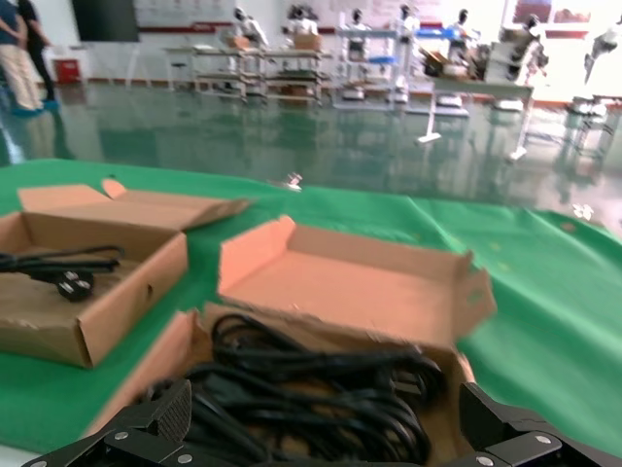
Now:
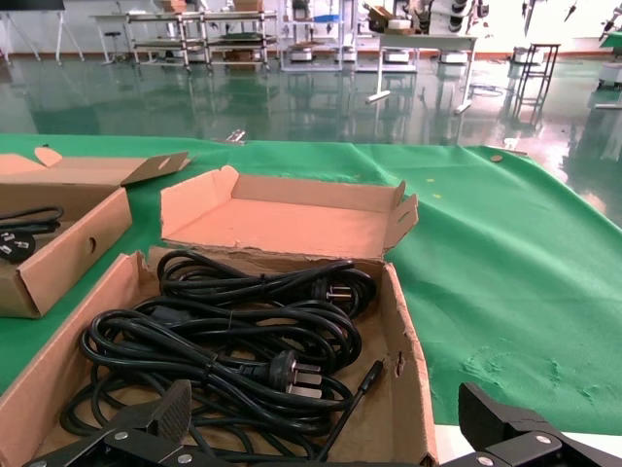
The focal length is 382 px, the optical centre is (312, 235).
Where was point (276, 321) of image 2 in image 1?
[336, 410]
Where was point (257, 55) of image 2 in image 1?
[310, 91]
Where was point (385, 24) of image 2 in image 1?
[440, 69]
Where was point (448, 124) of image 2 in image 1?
[498, 170]
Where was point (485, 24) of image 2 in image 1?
[544, 74]
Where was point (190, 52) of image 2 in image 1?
[248, 84]
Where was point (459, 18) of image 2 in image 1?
[517, 67]
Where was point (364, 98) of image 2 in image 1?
[413, 139]
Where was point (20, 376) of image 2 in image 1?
hidden
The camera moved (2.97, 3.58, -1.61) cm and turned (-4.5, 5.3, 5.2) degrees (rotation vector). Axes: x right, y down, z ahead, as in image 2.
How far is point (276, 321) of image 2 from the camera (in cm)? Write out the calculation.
Same point in image 1: (336, 410)
Lens distortion: small
Corrected for the turn = (336, 410) rotated by (4.5, -5.3, -5.2) degrees = (314, 373)
Parallax in y = 373 - 321 = 52 px
Pixels from centre = 373 - 235 = 138 px
Depth = (focal length * move down - pixels from centre * move ahead) / parallax = (382 * 3.58 - 138 * (-1.61)) / 52 = (1367.56 - (-222.18)) / 52 = 1589.74 / 52 = 30.6 cm
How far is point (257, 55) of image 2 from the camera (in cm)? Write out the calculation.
Same point in image 1: (310, 91)
Lens distortion: small
Corrected for the turn = (310, 91) rotated by (4.5, -5.3, -5.2) degrees = (259, 57)
Parallax in x = 259 - 257 = 2 px, too small to triangulate
Depth ~ 452.5 cm
